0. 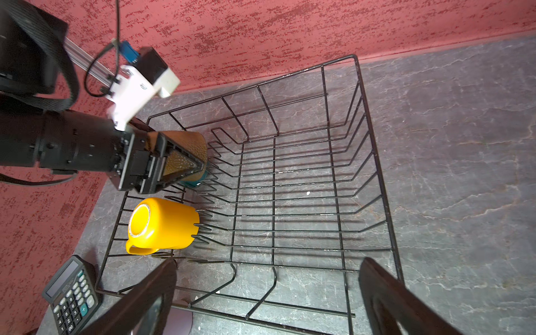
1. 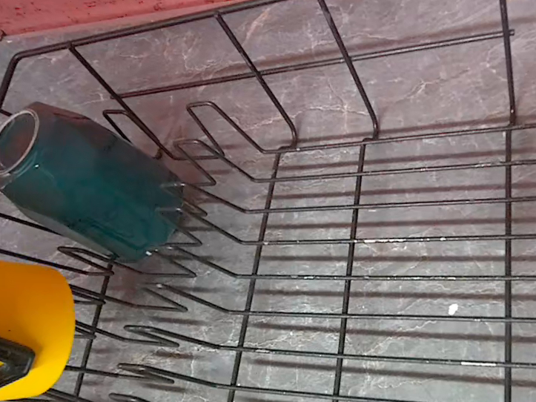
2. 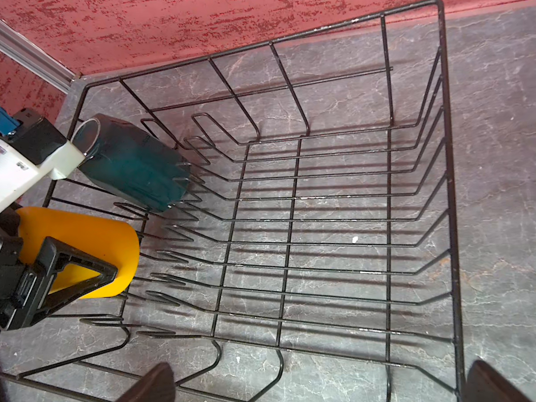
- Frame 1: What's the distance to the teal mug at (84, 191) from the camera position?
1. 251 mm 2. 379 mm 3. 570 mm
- 2. 379 mm
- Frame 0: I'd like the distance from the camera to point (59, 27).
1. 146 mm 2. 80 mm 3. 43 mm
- 1. 146 mm
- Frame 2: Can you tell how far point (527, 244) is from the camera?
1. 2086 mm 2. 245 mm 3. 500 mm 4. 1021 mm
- 2. 245 mm
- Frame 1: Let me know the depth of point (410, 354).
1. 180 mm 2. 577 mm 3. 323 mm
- 3. 323 mm
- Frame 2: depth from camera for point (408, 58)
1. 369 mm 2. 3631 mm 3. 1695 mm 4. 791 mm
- 1. 369 mm
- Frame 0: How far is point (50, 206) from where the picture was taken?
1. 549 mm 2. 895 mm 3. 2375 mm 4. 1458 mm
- 1. 549 mm
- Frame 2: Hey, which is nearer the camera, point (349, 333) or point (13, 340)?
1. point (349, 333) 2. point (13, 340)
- 1. point (349, 333)
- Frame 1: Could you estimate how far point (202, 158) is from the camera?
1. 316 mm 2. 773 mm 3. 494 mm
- 3. 494 mm
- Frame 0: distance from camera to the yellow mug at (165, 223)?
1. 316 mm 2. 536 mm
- 1. 316 mm
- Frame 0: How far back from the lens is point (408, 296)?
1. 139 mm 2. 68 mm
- 2. 68 mm
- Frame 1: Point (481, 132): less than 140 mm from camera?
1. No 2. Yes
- 1. No
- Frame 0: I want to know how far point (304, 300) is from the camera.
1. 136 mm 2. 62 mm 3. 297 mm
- 3. 297 mm
